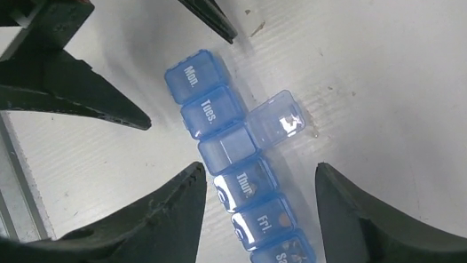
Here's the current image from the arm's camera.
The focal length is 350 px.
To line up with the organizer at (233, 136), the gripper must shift left.
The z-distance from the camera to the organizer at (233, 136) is 24.1 cm.
